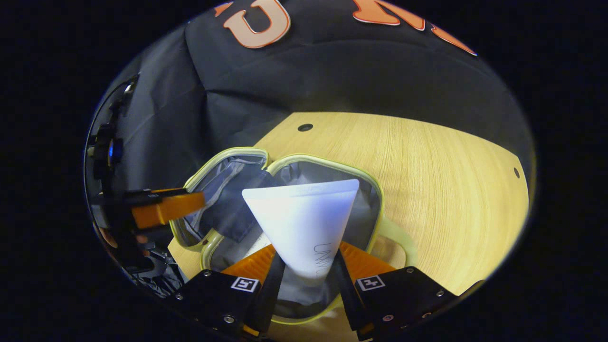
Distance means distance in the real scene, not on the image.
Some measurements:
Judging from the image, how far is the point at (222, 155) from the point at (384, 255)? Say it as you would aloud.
forty-eight centimetres
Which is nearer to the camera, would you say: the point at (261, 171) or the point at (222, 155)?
the point at (261, 171)
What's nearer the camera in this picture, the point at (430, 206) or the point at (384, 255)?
the point at (384, 255)
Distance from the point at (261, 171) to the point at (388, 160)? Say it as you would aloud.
twenty-nine centimetres
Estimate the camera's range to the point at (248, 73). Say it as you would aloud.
forty-eight centimetres
